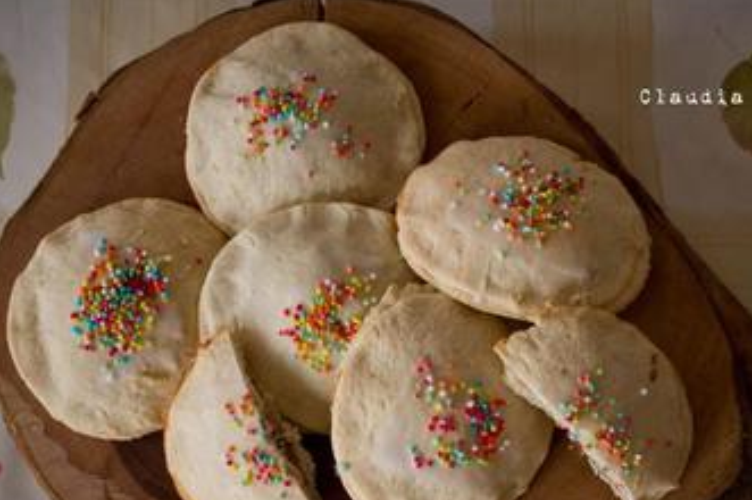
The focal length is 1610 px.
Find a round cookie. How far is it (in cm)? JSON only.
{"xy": [523, 228], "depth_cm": 51.7}
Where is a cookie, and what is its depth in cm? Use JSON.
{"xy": [432, 419], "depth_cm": 51.0}
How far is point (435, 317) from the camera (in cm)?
52.1
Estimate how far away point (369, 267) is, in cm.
53.3
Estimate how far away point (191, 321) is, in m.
0.545
